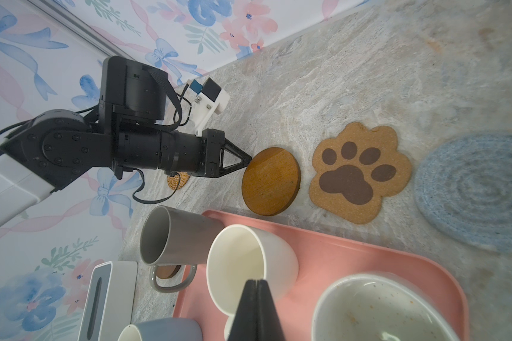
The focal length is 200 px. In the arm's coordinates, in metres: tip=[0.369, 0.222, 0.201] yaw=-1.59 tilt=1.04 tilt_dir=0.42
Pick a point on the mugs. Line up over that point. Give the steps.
Mugs: pixel (251, 261)
Where the gripper would land: (347, 281)
Error right in the image ≈ -0.113 m
Error up in the image ≈ 0.022 m
Image right, in the arm's axes = (cos(yaw), sin(yaw)) = (cos(-1.59), sin(-1.59)) = (-0.019, -1.000)
Image up, in the arm's axes = (-sin(yaw), cos(yaw)) = (1.000, -0.019)
Move = error right × image right + error up × image up = -0.113 × (-0.019, -1.000) + 0.022 × (1.000, -0.019) = (0.024, 0.113) m
Target = tip + move = (0.369, 0.222) + (0.024, 0.113) = (0.393, 0.335) m
Distance to move = √(0.024² + 0.113²) = 0.116 m
Lined up before the move (within 0.02 m)? 0.116 ≥ 0.02, so no
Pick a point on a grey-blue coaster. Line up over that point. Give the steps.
Grey-blue coaster: pixel (485, 190)
Where the gripper would land: (347, 281)
Error right in the image ≈ 0.136 m
Error up in the image ≈ 0.071 m
Image right, in the arm's axes = (cos(yaw), sin(yaw)) = (cos(-1.59), sin(-1.59)) = (-0.019, -1.000)
Image up, in the arm's axes = (-sin(yaw), cos(yaw)) = (1.000, -0.019)
Move = error right × image right + error up × image up = 0.136 × (-0.019, -1.000) + 0.071 × (1.000, -0.019) = (0.068, -0.137) m
Target = tip + move = (0.369, 0.222) + (0.068, -0.137) = (0.437, 0.085) m
Distance to move = √(0.068² + (-0.137)²) = 0.153 m
Lined up before the move (within 0.02 m)? 0.153 ≥ 0.02, so no
